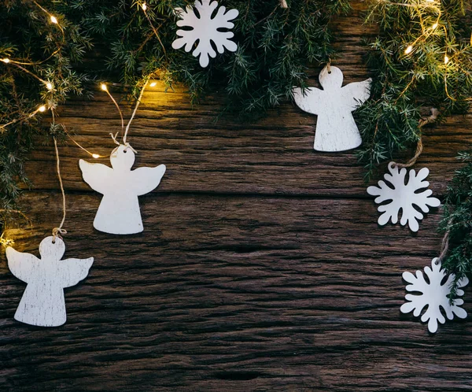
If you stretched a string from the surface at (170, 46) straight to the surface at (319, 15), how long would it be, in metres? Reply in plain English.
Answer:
About 0.135 m apart.
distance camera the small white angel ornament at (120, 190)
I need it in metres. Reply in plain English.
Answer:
About 0.611 m from the camera.
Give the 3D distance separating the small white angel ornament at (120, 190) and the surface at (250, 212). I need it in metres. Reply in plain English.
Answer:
About 0.119 m apart.
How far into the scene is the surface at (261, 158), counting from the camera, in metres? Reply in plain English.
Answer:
I'd estimate 0.623 m.
